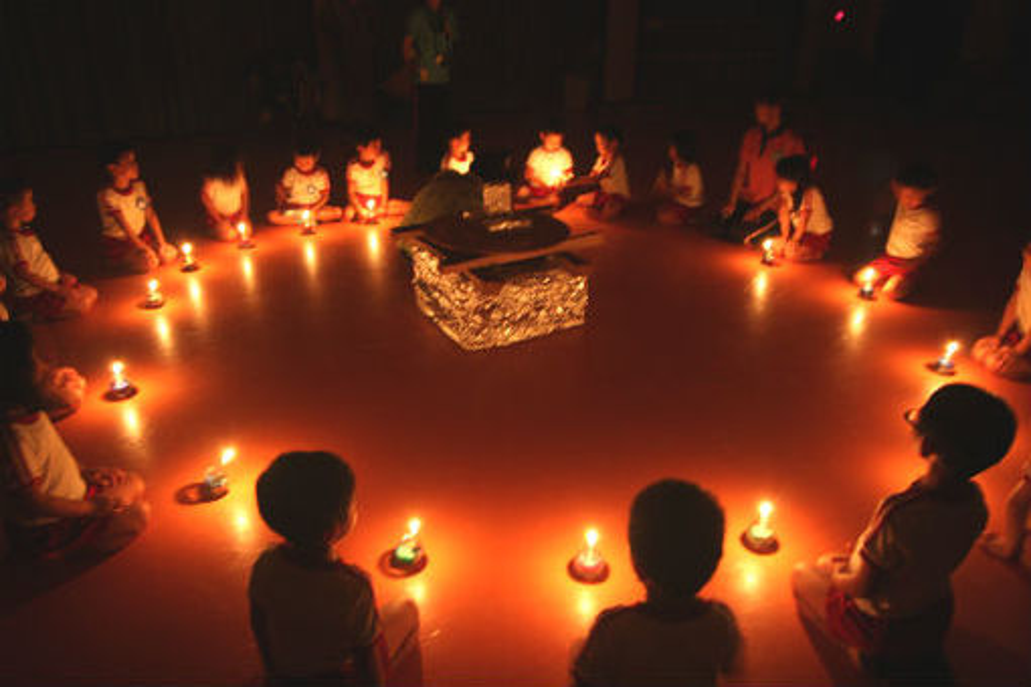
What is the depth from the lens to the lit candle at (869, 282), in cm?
499.2
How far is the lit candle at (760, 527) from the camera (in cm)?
288.7
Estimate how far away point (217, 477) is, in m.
3.162
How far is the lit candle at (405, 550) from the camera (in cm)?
280.7
